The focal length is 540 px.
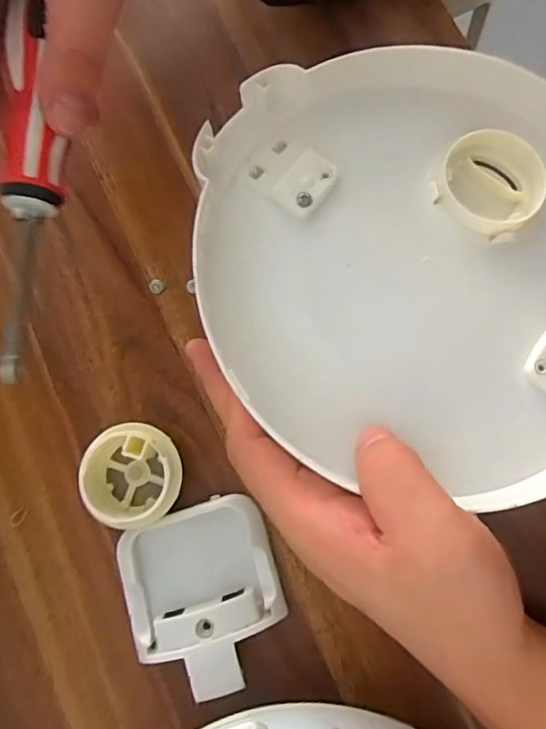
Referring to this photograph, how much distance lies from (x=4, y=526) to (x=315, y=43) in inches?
12.26

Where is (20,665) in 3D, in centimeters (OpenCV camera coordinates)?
(-12.0, 14.3, 27.4)

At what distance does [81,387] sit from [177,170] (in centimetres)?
12.8

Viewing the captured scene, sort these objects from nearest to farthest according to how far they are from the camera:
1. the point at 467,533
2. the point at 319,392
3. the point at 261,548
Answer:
the point at 467,533 → the point at 319,392 → the point at 261,548

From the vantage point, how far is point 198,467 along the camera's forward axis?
0.275 m

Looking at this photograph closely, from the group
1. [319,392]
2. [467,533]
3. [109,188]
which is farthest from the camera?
[109,188]

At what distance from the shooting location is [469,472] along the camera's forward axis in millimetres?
229

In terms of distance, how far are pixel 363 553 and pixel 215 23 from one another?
296 millimetres

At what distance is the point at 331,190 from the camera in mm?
246

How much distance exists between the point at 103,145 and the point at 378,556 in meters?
0.254

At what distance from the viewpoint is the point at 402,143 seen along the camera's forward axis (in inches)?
10.17

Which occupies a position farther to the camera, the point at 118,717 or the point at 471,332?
the point at 118,717

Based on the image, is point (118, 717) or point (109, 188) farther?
point (109, 188)

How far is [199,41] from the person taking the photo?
11.91 inches

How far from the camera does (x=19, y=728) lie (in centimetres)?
26.9

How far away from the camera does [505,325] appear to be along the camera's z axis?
0.790 feet

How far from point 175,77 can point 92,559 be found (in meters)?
0.262

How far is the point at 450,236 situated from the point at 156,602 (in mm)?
220

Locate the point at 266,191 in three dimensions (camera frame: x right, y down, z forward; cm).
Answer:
(-0.3, -8.1, 24.5)

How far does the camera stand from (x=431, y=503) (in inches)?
7.19

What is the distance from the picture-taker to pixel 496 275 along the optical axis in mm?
245

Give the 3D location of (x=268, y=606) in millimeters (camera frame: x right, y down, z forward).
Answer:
(-2, 110, 255)
